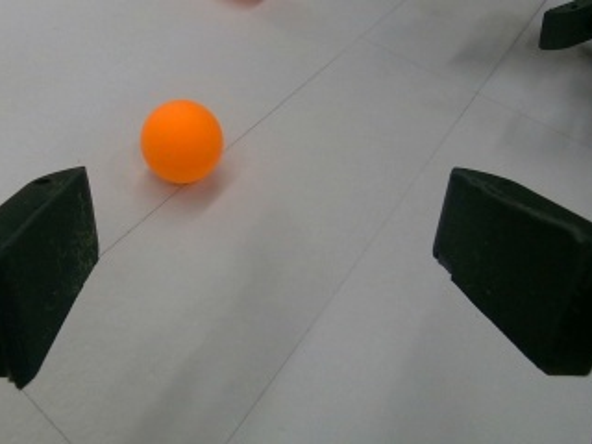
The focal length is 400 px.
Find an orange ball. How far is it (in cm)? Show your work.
Location: (182, 139)
Endpoints: (182, 100), (182, 182)
Size in pixels = 182 − 100 = 82 px
True size ≈ 3.8 cm
Distance = focal length × true size ÷ size in pixels = 400 × 3.8 ÷ 82 = 18.5 cm
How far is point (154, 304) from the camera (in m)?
0.171
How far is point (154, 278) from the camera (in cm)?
17.8
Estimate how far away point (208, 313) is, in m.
0.171
